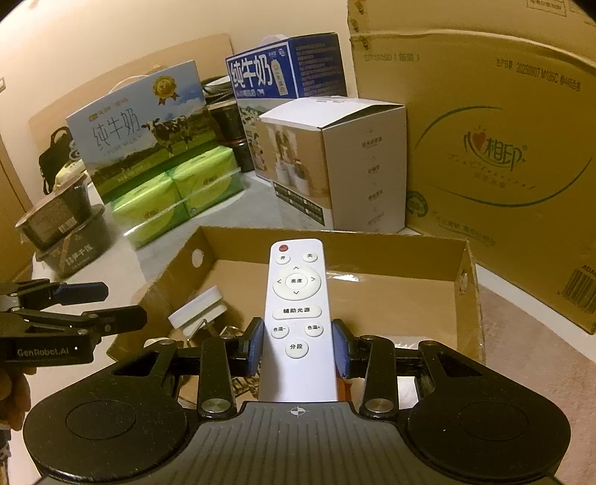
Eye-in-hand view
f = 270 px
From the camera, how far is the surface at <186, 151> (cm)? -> Along the camera's viewing axis, the surface at <186, 151> is 51.0 cm out.
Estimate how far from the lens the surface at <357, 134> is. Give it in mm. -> Along the camera's viewing axis, the surface at <357, 134> is 258 mm out.
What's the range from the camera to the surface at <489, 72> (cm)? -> The camera is separated from the surface at <489, 72> by 17.1 cm.
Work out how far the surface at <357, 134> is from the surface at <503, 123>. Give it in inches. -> Measured point to point, the surface at <357, 134> and the surface at <503, 123> are 6.0 in apart.
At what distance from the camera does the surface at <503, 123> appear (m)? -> Along the camera's viewing axis, the surface at <503, 123> is 0.191 m out.
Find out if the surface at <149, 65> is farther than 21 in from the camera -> yes
